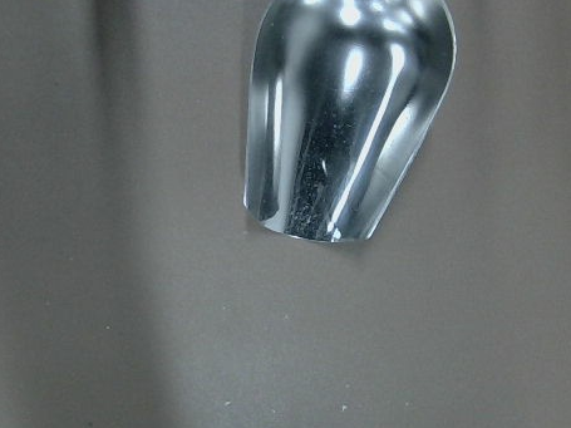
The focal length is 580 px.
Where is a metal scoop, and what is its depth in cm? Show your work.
Pixel: (346, 142)
Opposite edges: (253, 51), (448, 84)
Apparent size = √((448 − 253)² + (84 − 51)²) = 198 px
Actual size ≈ 10.0 cm
Distance = focal length × actual size ÷ apparent size = 580 × 10.0 ÷ 198 = 29.3 cm
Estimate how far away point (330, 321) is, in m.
0.330
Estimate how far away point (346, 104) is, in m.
0.294
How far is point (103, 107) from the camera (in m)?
0.317
